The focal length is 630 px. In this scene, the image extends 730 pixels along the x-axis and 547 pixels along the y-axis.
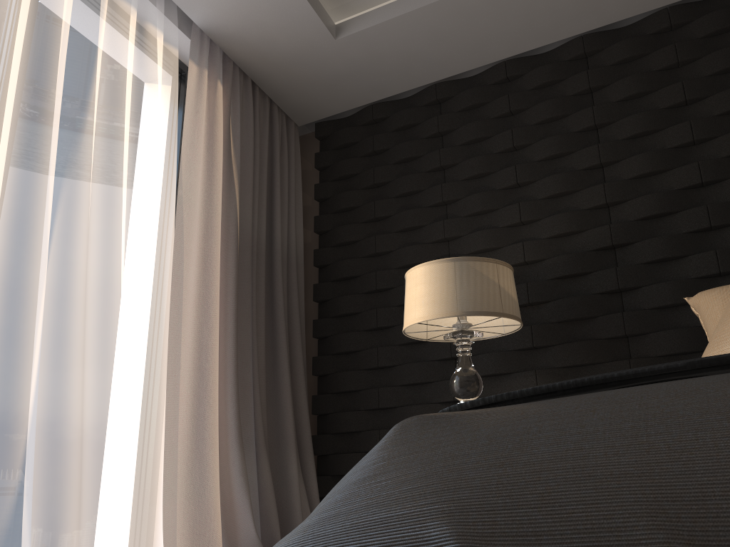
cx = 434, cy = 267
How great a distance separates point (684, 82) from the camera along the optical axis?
109 inches

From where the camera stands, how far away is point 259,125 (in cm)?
329

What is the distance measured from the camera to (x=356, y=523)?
58 centimetres

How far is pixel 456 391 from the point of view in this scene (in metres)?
2.31

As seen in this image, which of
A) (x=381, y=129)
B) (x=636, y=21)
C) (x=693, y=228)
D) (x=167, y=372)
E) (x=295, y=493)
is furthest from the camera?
(x=381, y=129)

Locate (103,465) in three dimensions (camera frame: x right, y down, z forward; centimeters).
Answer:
(-110, 66, 209)

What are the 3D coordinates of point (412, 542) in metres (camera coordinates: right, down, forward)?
(-0.02, 0.23, 0.53)

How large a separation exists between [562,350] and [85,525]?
1879mm

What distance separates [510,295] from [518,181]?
2.86 ft

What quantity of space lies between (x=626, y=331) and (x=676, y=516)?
2256 mm

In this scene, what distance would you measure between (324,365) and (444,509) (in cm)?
279

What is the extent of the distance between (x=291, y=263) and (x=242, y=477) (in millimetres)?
1232

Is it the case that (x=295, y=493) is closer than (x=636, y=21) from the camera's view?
Yes

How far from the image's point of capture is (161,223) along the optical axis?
2536 mm

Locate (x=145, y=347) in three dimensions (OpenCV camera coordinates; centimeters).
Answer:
(-108, 30, 235)

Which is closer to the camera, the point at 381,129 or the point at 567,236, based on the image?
the point at 567,236

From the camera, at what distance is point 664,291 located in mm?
2583

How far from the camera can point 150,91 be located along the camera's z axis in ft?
8.36

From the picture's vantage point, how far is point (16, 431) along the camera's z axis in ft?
5.81

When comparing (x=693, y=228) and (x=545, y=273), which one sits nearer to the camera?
(x=693, y=228)

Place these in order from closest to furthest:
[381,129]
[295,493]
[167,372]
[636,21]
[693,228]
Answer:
[167,372], [693,228], [295,493], [636,21], [381,129]

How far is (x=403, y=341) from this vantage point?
307 cm

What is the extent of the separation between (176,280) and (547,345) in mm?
1584
